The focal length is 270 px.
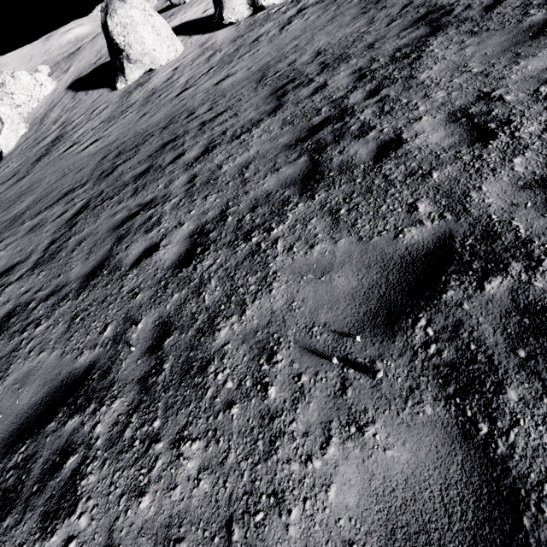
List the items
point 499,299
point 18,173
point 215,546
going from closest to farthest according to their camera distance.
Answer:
point 215,546
point 499,299
point 18,173

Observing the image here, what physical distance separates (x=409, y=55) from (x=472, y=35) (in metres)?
1.13

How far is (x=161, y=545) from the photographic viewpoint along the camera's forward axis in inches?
72.6

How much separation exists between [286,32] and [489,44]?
39.7 feet

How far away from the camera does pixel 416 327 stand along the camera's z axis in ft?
6.90

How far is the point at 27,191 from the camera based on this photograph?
1280 cm

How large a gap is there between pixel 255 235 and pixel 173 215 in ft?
7.48

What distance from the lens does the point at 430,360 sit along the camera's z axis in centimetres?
193

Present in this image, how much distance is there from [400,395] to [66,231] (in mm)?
8372

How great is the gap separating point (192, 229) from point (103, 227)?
3.00 m

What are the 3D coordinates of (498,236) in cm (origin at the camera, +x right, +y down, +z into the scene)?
(192, -32, 233)

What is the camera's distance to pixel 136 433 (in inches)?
97.0

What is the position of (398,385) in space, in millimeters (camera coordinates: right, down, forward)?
(870, 781, 1901)

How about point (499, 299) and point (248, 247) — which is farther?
point (248, 247)

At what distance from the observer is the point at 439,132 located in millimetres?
3645

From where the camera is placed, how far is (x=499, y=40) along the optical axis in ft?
15.9

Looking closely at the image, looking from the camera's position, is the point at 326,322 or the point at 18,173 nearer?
the point at 326,322

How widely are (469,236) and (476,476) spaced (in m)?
1.84

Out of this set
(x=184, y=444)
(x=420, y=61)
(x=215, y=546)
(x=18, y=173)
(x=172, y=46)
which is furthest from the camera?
(x=172, y=46)

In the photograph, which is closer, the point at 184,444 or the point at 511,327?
the point at 511,327

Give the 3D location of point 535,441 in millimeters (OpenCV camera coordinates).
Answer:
(1420, 910, 1482)

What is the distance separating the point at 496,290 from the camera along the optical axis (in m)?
2.05

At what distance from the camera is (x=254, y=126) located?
6.88 metres
